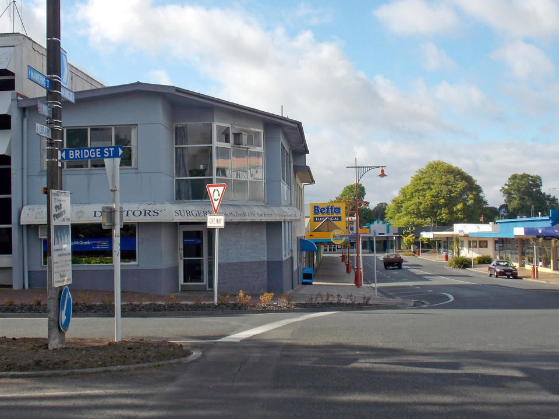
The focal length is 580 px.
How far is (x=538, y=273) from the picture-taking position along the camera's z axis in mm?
46991

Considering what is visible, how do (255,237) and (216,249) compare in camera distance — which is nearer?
(216,249)

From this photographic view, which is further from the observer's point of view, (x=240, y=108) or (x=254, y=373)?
(x=240, y=108)

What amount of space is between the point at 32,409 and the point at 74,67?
2394cm

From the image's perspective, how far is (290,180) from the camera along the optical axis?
27104mm

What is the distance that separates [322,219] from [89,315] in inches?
1008

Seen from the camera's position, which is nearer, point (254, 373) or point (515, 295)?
point (254, 373)

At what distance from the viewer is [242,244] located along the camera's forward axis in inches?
781

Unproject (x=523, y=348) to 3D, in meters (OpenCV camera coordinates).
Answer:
(4.08, 2.33, 9.90)

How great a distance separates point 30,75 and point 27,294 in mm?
10751

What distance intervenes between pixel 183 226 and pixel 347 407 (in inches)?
550

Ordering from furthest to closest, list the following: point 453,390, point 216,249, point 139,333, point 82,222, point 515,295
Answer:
point 515,295 > point 82,222 > point 216,249 > point 139,333 > point 453,390

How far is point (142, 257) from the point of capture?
18.4m

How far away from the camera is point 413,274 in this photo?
45.5 m

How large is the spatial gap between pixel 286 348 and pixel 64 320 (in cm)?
357

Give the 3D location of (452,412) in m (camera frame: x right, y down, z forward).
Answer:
(1.82, 2.15, 6.22)

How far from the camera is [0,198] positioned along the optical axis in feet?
64.6

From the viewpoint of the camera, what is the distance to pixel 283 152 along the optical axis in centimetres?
2355

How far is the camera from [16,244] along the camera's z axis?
1847cm

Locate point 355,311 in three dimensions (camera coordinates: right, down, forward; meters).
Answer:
(2.07, 2.79, 15.92)

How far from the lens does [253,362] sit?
8.52 meters

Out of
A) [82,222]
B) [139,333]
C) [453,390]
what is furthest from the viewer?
[82,222]

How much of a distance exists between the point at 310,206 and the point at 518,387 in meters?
32.6
